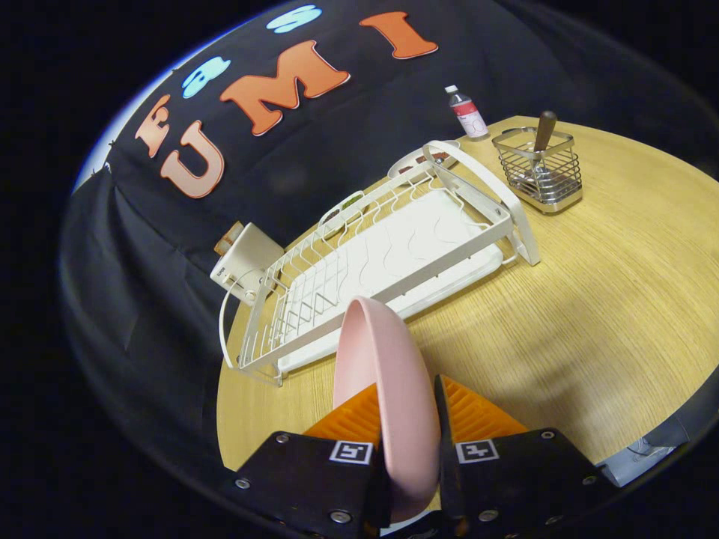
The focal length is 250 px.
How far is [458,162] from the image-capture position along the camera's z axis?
43.9 centimetres

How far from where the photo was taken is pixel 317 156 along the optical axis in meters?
0.660

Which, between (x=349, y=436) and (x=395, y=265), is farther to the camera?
(x=395, y=265)

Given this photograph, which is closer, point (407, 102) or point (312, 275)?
point (312, 275)

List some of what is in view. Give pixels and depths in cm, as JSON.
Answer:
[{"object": "pink plate", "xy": [383, 389], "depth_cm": 8.4}]

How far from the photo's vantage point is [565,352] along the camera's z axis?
12.4 centimetres

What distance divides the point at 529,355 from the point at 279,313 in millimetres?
412

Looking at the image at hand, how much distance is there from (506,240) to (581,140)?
0.353 metres

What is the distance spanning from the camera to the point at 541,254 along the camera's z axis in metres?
0.194

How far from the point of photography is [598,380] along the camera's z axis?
90 millimetres

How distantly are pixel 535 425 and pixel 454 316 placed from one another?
0.139 m

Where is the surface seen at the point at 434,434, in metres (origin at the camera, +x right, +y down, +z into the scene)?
(0.025, 0.074, 0.071)

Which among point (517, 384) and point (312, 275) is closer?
point (517, 384)

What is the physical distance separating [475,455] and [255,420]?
0.391 m

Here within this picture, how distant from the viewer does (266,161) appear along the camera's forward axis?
662 mm

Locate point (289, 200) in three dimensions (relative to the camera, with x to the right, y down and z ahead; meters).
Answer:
(-0.239, -0.257, 0.759)

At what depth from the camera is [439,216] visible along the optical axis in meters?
0.335

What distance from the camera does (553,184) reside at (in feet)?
0.620
